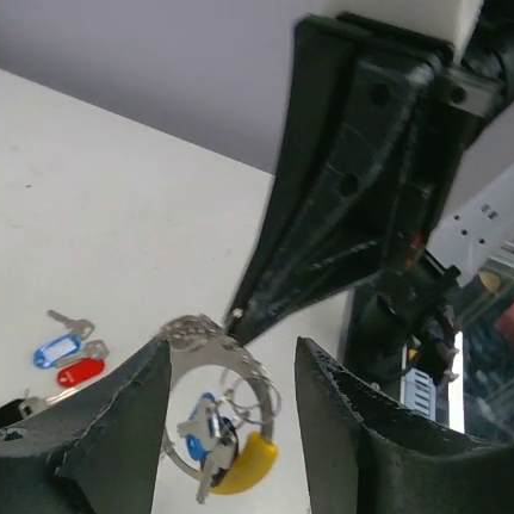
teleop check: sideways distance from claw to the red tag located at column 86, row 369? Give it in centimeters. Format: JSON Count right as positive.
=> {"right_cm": -15.0}
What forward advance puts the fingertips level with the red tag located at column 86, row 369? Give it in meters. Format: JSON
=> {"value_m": 0.155}
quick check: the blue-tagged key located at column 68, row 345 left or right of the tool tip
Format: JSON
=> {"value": "left"}
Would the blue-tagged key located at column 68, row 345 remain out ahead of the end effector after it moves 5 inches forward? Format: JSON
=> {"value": true}
